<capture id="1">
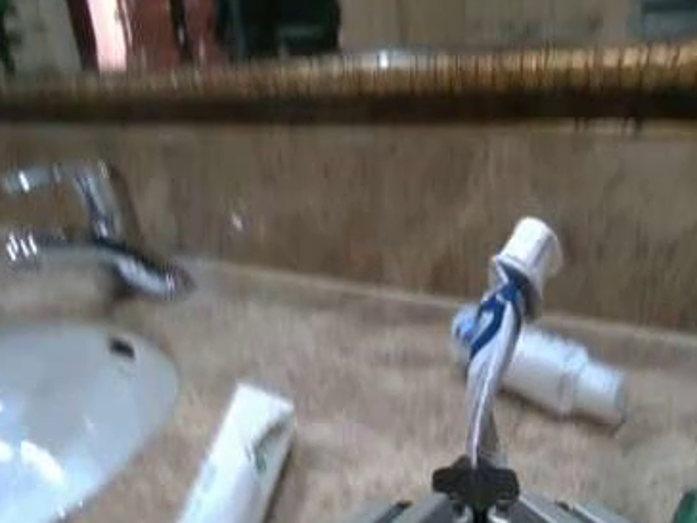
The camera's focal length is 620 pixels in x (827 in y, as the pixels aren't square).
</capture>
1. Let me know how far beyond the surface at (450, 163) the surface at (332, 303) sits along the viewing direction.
3.2 inches
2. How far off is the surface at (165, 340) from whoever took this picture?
25.5 inches
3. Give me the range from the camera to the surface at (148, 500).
17.5 inches
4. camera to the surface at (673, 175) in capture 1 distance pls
16.6 inches
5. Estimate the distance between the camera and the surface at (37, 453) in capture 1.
23.0 inches
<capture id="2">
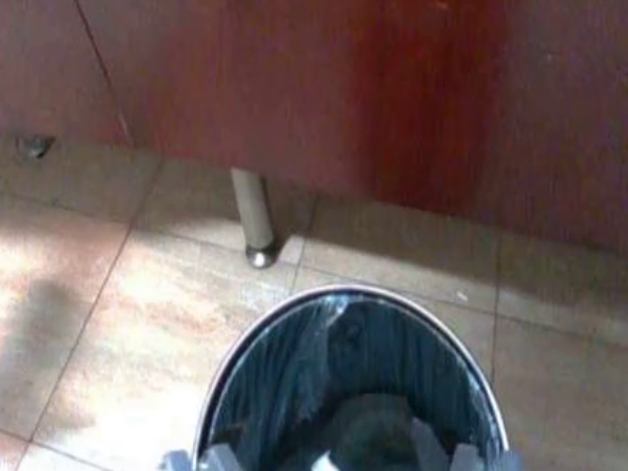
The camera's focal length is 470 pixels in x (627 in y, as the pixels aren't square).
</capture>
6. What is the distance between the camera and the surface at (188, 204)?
32.9 inches
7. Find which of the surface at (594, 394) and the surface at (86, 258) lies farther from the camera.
the surface at (86, 258)
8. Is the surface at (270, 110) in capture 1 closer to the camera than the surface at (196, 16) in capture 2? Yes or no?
no
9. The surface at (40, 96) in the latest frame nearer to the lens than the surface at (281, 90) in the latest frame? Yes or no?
no
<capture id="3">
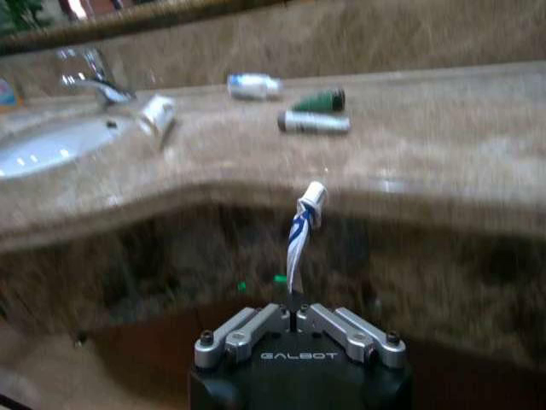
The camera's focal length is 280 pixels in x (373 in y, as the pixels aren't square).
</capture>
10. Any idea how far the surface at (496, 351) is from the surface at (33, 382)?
64.5 inches
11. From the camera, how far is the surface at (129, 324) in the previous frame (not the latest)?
28.9 inches
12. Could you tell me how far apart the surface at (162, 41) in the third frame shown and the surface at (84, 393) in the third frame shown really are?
42.9 inches
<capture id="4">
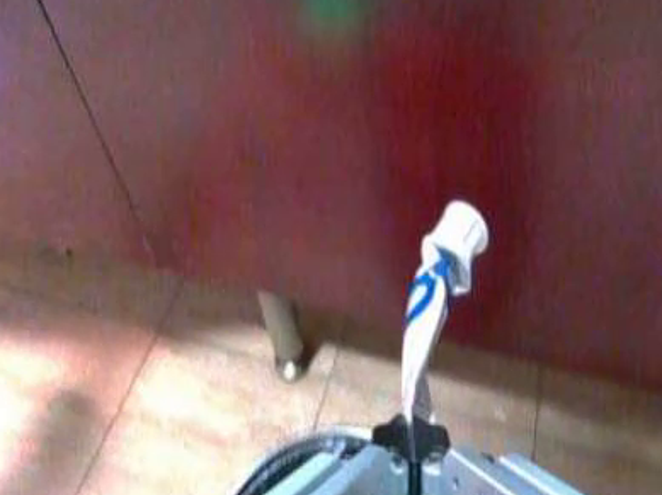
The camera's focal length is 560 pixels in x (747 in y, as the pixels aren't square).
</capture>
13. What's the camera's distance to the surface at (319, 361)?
34.3 inches
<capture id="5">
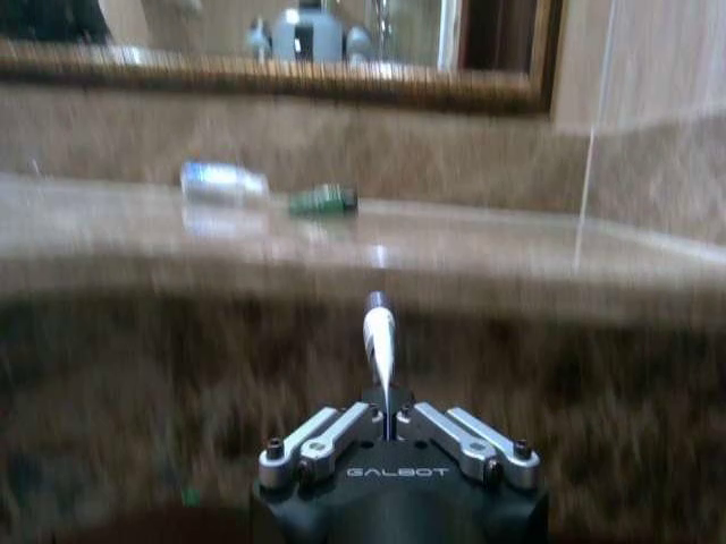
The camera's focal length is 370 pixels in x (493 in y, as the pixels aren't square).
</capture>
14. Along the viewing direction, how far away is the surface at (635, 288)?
11.1 inches
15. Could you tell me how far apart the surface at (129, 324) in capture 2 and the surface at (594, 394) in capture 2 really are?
27.3 inches
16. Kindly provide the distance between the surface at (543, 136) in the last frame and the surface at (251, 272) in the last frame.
21.0 inches
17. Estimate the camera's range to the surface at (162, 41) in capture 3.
29.9 inches
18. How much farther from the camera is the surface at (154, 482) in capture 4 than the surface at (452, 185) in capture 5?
7.7 inches
